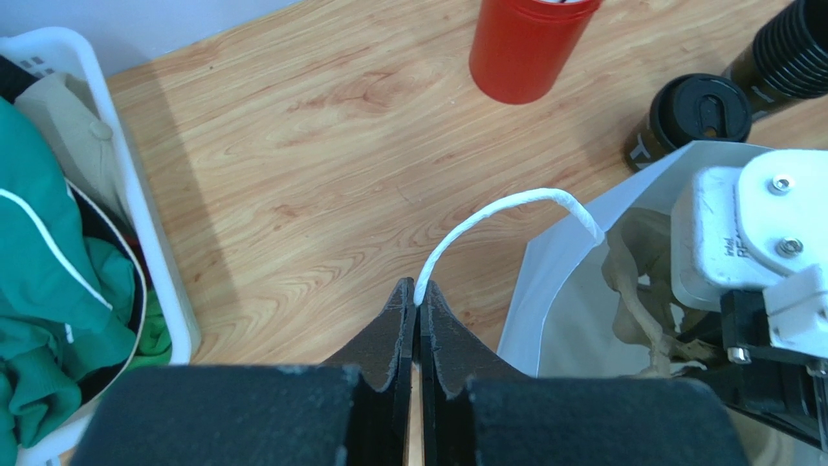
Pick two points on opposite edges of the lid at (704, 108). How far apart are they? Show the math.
Actual size ≈ 8.1 cm
Edge pixels: (655, 113), (749, 104)
Size in pixels = √((749 - 655)² + (113 - 104)²) = 94 px
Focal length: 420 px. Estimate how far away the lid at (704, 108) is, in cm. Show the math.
Distance from the camera = focal length × actual size / size in pixels = 420 × 8.1 / 94 = 36.2 cm
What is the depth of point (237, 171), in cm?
46.2
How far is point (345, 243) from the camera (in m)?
0.45
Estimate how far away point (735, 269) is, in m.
0.12
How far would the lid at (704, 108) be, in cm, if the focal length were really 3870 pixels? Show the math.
Distance from the camera = focal length × actual size / size in pixels = 3870 × 8.1 / 94 = 333.5 cm
